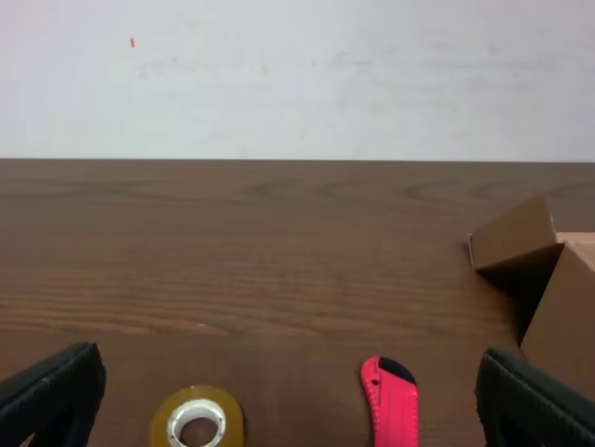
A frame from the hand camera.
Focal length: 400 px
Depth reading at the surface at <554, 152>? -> around 0.597 metres
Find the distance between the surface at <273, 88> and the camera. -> around 0.540 metres
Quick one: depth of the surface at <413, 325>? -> around 0.330 metres
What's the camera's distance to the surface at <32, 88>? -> around 0.537 metres
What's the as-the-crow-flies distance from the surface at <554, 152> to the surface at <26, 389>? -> around 0.691 metres
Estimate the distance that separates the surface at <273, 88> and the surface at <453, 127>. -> around 0.259 metres
